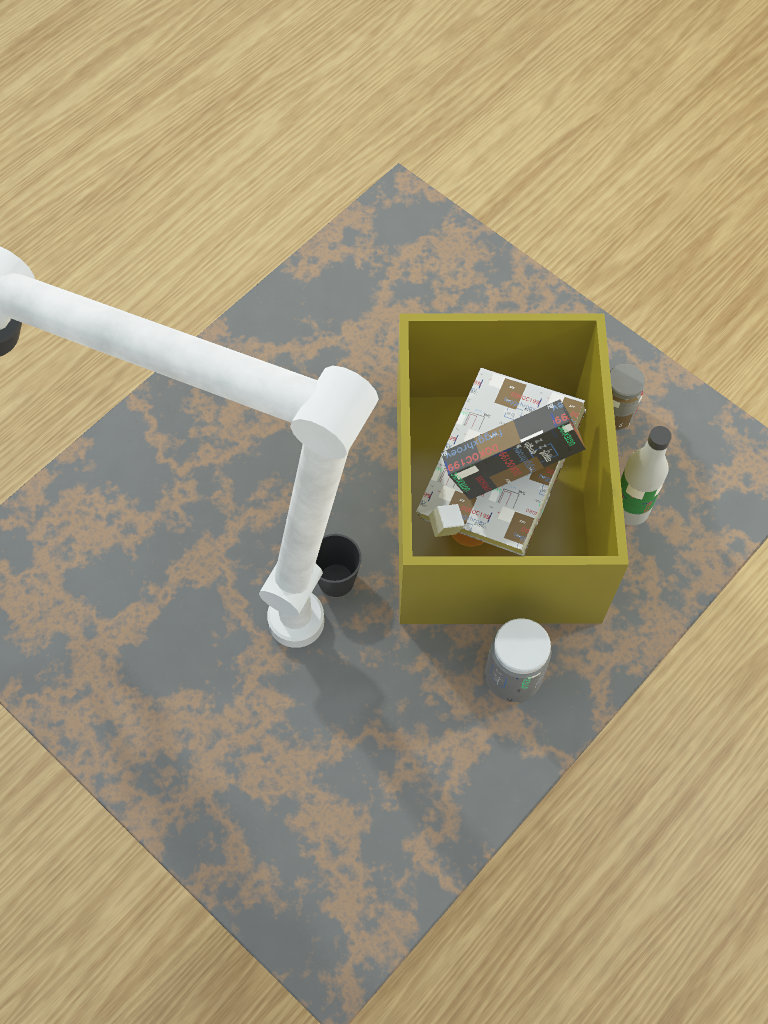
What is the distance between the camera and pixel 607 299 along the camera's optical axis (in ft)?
10.75

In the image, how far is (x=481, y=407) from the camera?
6.141ft

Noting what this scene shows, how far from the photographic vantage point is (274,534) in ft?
6.46

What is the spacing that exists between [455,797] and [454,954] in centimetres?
93.1

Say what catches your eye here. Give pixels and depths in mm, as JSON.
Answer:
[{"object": "cup", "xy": [338, 564], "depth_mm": 1943}, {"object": "box", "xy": [513, 450], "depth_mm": 1735}]

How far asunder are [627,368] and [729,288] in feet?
4.78

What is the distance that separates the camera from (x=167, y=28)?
12.036 ft

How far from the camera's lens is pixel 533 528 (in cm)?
182.1

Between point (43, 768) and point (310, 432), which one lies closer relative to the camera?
point (310, 432)

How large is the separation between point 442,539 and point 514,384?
265mm

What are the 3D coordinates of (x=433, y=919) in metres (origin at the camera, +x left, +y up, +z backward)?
(-0.066, -0.546, -1.725)

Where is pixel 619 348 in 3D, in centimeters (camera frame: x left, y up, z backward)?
(-38.8, 26.9, -212.0)

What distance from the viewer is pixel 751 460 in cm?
203.1

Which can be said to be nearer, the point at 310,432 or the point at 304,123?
the point at 310,432

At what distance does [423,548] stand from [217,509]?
32.4 cm

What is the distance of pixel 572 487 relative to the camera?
2.00 metres

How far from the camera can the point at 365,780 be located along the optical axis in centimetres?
180.5
